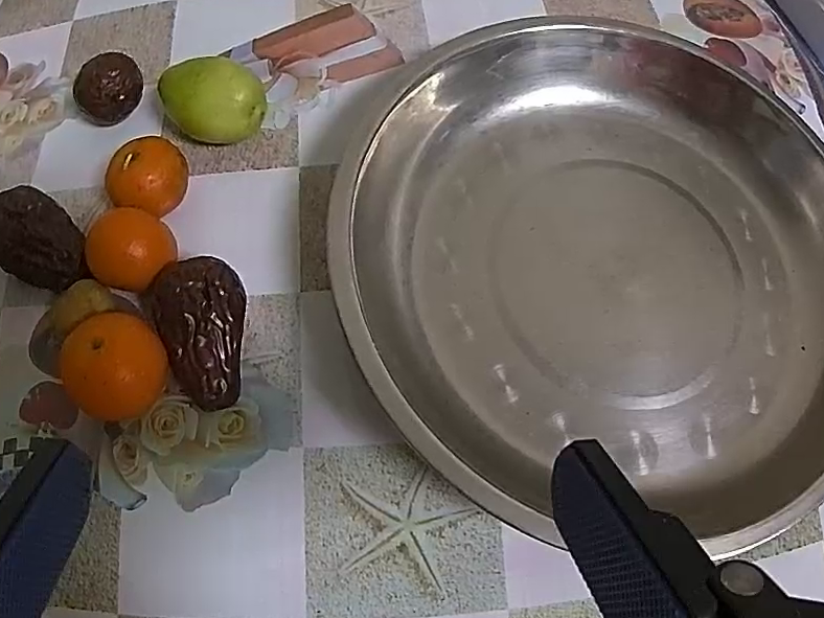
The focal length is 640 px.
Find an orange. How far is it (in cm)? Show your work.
Location: (112, 364)
Endpoints: (79, 325), (148, 408)
Span in pixels = √((148 - 79)² + (408 - 325)²) = 108 px
Physical span ≈ 3.8 cm
Distance from the camera = focal length × physical span / span in pixels = 640 × 3.8 / 108 = 22.5 cm
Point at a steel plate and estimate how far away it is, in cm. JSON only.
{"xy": [582, 231], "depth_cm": 25.2}
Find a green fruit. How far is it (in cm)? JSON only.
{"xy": [211, 94], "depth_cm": 26.4}
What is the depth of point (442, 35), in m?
0.307
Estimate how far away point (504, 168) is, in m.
0.268
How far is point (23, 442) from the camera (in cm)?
22.9
